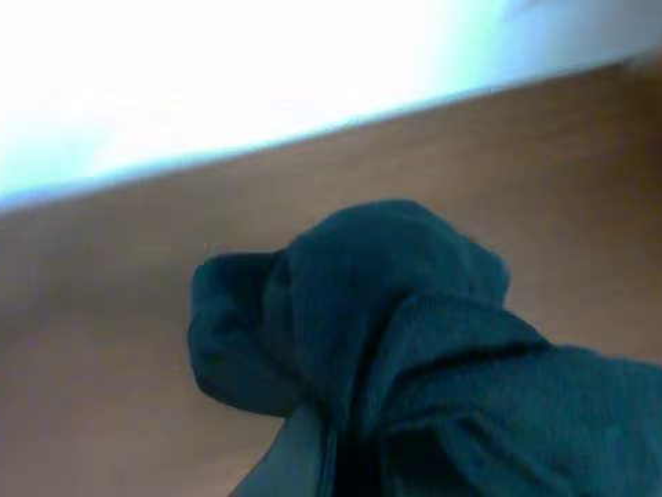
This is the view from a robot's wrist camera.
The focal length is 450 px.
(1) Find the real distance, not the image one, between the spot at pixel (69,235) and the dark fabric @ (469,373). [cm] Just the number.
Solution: 63.6
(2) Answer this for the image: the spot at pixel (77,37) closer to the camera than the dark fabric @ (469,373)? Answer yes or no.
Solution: no
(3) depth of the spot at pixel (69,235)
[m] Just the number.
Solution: 0.597
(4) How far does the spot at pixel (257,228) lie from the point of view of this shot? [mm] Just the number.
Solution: 577
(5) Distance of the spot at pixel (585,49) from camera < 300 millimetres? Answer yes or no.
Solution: no
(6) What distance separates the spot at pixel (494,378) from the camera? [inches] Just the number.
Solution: 3.0
